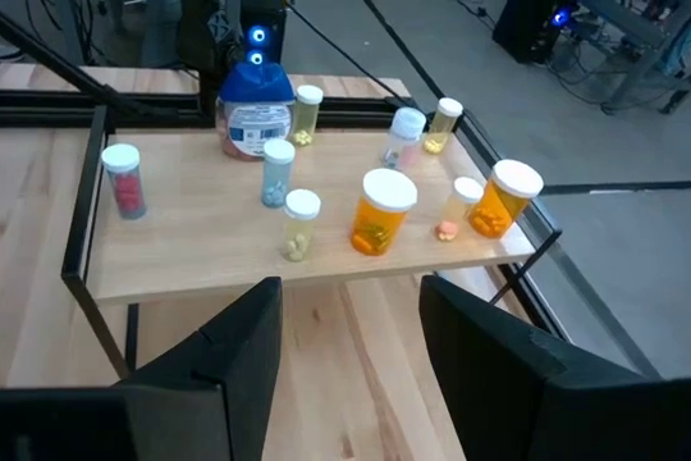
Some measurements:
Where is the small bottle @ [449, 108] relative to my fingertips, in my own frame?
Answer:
The small bottle @ [449, 108] is 12.8 cm to the right, 1.8 cm up and 36.8 cm forward.
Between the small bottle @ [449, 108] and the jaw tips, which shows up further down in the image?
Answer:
The jaw tips are further down in the image.
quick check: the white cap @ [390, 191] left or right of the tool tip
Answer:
Should be right.
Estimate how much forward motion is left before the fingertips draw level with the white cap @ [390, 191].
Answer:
22.1 cm.
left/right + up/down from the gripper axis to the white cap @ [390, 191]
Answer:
To center the white cap @ [390, 191] on the tool axis, the gripper moves 4.5 cm to the right and 3.4 cm down.
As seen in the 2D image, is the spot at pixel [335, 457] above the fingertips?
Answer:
No.
